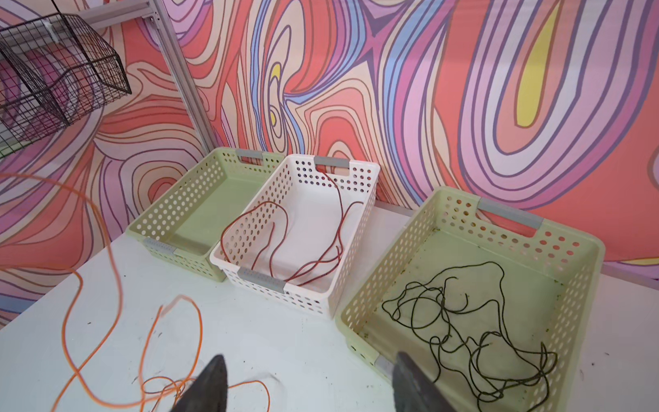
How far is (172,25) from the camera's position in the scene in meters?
0.636

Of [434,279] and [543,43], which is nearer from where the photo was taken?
[543,43]

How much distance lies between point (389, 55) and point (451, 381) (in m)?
0.444

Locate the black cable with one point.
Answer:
(479, 336)

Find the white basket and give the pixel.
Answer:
(352, 168)

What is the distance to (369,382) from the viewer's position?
0.351 metres

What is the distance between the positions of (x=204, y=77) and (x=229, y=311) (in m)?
0.565

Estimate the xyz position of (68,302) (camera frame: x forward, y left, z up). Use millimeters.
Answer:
(482, 510, -176)

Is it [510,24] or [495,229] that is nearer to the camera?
[510,24]

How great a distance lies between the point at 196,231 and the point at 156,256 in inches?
3.53

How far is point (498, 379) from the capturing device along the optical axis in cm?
33.7

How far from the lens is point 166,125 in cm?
70.5

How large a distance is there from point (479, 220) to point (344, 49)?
0.350 meters

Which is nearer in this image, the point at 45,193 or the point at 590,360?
the point at 590,360

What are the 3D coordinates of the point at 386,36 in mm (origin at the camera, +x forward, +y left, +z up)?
(437, -86, 247)

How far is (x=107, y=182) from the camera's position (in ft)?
2.014

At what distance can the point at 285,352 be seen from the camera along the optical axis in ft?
1.262

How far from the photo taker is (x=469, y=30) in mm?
385

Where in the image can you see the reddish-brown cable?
[313,267]

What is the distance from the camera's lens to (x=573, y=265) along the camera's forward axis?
39.9 cm
